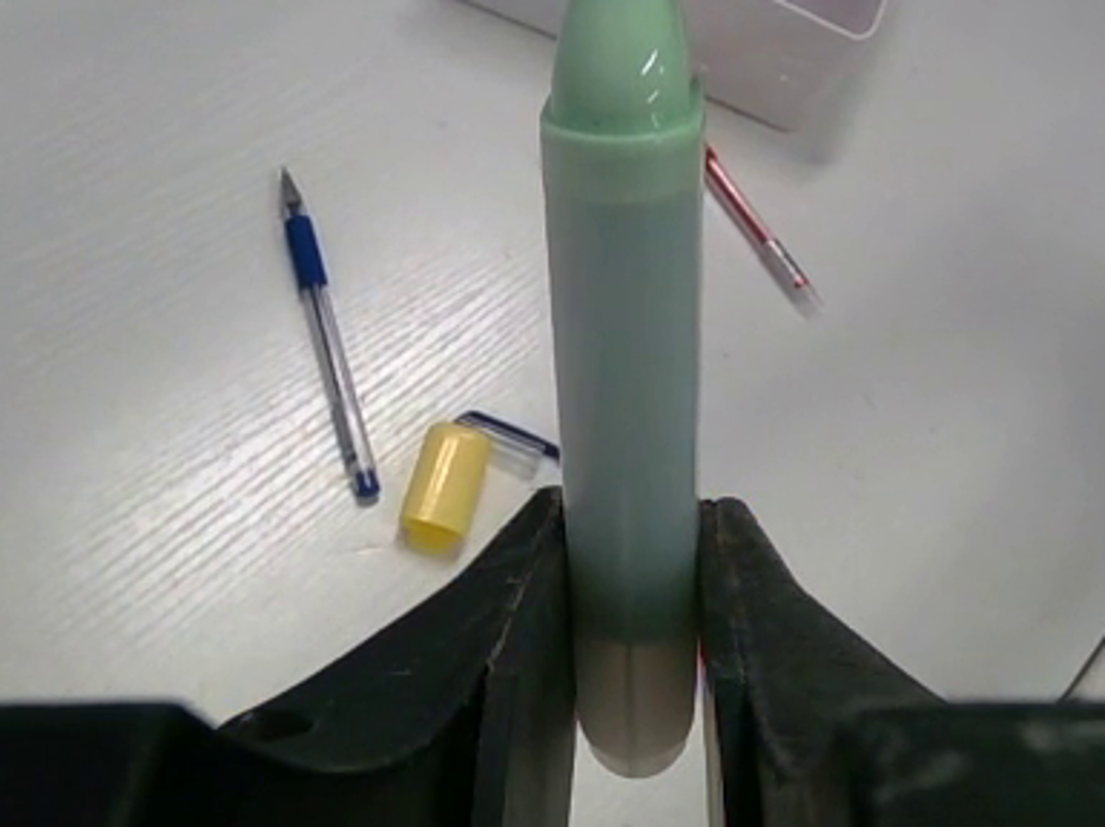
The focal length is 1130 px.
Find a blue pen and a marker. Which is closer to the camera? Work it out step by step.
Blue pen: at (305, 245), depth ≈ 42.1 cm
Marker: at (624, 116), depth ≈ 9.2 cm
Depths: 9.2 < 42.1
Closer: marker
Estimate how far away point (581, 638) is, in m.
0.094
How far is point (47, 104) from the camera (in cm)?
41.6
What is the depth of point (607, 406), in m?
0.107
